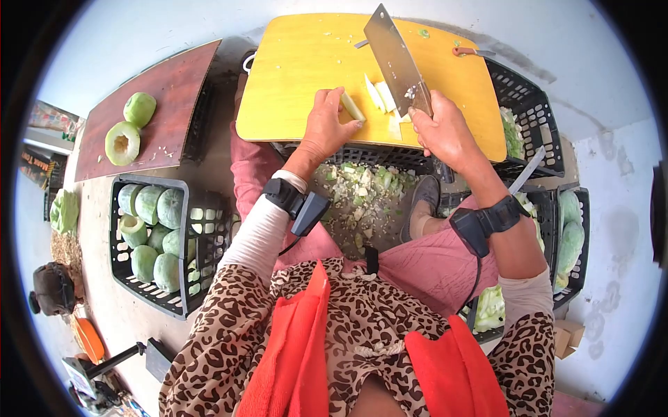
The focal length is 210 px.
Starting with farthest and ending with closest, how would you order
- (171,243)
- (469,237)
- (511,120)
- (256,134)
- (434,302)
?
1. (511,120)
2. (171,243)
3. (256,134)
4. (434,302)
5. (469,237)

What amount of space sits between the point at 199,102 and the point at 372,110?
625mm

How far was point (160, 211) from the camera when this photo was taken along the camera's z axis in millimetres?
473

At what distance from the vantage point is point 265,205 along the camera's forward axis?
28.6 cm

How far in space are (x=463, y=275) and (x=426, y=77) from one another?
409mm

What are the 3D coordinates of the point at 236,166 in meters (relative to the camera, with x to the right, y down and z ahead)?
(-0.268, -0.124, 0.487)

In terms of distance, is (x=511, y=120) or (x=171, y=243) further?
(x=511, y=120)

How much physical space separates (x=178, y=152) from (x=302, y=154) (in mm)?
328

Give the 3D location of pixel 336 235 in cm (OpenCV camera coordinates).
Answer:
(-1.7, 6.4, 66.9)

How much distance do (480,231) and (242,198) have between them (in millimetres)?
483

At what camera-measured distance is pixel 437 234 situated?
377mm

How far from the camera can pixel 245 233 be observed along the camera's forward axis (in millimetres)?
271

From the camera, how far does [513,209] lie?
0.636 feet

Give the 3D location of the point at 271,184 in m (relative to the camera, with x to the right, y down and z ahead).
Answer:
(-0.098, -0.042, 0.287)

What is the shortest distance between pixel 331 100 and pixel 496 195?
276mm

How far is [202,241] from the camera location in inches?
19.96

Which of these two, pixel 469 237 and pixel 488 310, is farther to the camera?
pixel 488 310

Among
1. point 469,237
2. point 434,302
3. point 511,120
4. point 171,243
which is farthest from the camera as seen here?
point 511,120

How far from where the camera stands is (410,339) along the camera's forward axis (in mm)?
172

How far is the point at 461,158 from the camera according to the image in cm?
21.1

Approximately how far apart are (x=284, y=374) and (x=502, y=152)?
1.809 ft

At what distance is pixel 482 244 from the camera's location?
0.231 m
